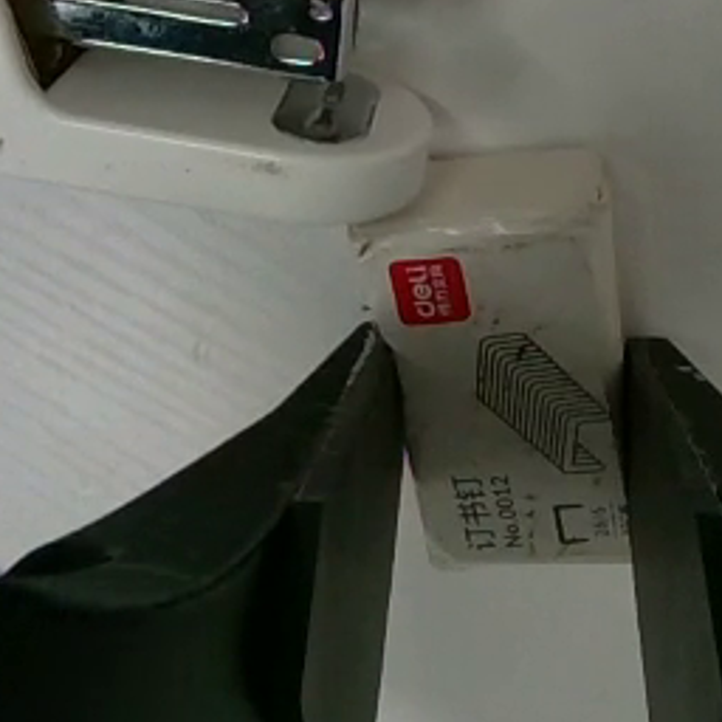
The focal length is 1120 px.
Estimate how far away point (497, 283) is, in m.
0.128
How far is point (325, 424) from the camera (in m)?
0.106
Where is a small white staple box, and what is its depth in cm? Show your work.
Location: (494, 272)
Edge pixels: (400, 369), (620, 352)
Apparent size = sqrt((620 - 400)^2 + (369 - 352)^2) = 221 px
Real size ≈ 2.6 cm
Distance from the camera = focal length * real size / apparent size = 1120 * 2.6 / 221 = 13.2 cm
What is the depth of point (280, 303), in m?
0.148
